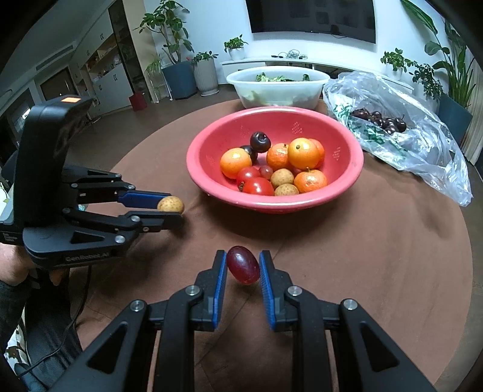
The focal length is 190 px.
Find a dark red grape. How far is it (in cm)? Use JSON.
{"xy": [242, 263], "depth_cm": 11.1}
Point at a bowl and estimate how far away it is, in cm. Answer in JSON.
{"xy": [284, 124], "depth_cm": 24.8}
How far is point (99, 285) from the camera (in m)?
0.161
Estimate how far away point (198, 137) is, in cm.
21.3
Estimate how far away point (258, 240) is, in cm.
17.7
